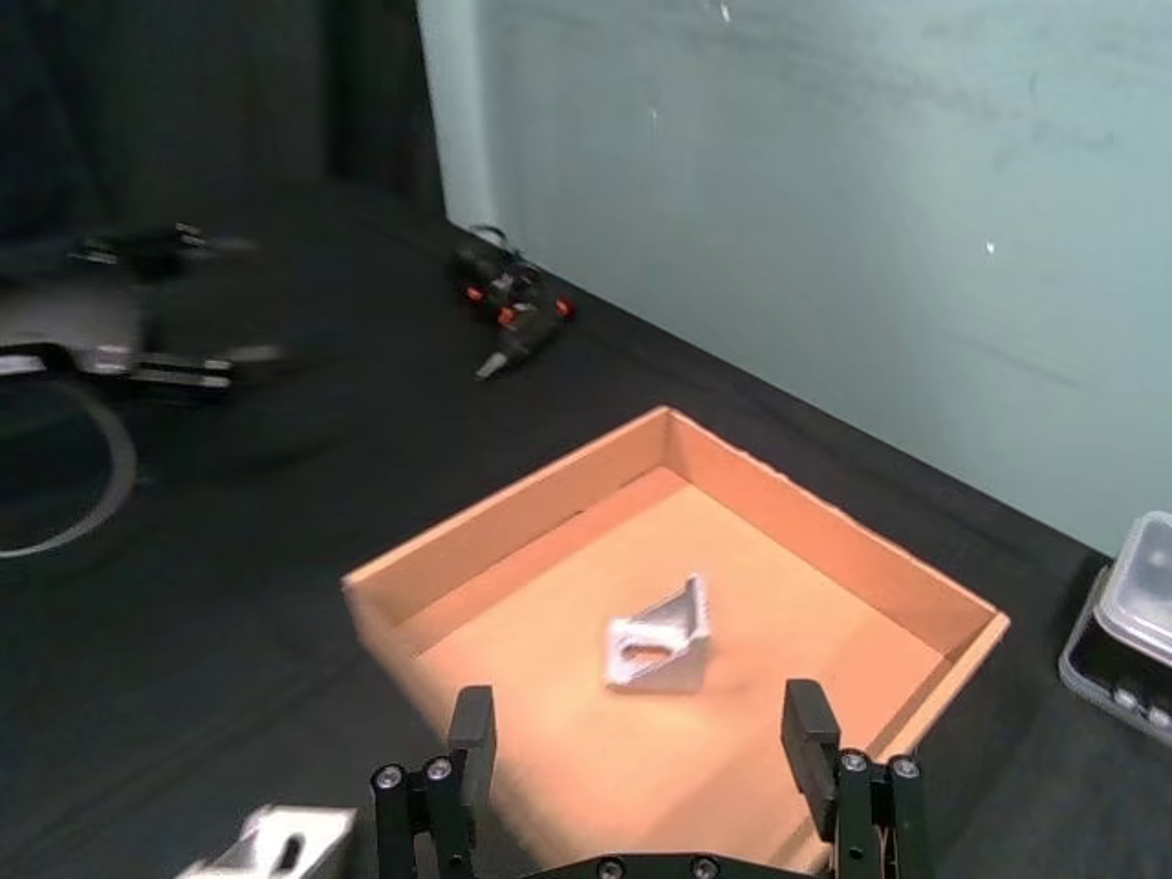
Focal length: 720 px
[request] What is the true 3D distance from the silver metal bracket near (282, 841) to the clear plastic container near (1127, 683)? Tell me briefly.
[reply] 0.343 m or so.
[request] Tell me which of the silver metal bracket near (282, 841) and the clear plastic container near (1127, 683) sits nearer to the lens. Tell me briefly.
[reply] The closer one is the silver metal bracket.
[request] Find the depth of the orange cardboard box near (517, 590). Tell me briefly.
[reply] I'd say 0.354 m.
